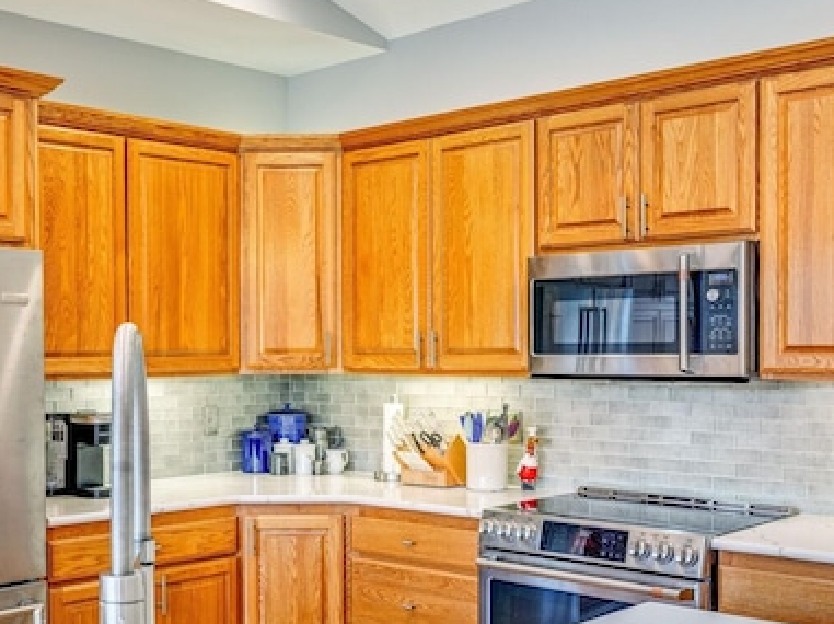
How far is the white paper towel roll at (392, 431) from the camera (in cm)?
437.5
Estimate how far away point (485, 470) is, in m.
4.039
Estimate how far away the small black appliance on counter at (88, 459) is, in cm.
392.4
